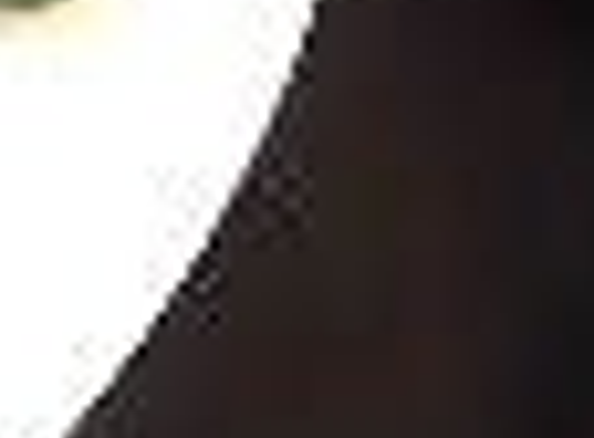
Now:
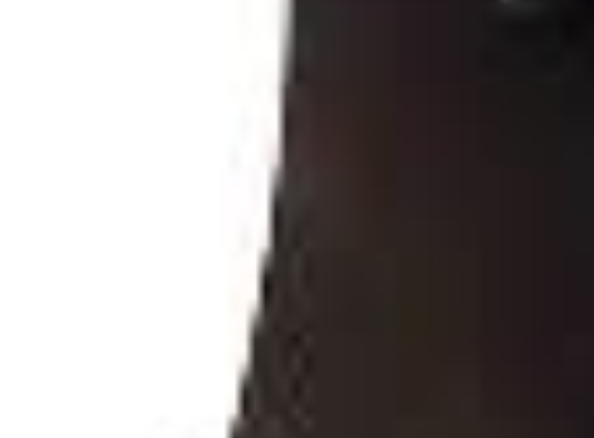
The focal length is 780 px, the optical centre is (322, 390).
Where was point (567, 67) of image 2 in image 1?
[565, 33]
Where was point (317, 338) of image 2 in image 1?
[312, 221]
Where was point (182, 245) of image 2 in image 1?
out of view
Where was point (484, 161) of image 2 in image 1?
[478, 99]
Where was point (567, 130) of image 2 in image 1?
[556, 86]
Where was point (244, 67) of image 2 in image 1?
out of view
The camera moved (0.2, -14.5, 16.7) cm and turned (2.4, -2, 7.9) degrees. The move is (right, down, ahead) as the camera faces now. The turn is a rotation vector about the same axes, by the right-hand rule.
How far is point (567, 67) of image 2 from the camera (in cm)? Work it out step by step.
In image 1: (565, 33)
Lens distortion: too large to triangulate
Depth ~ 130.3 cm
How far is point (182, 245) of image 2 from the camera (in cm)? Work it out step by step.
In image 1: out of view, so can't triangulate
Depth ~ 20.7 cm
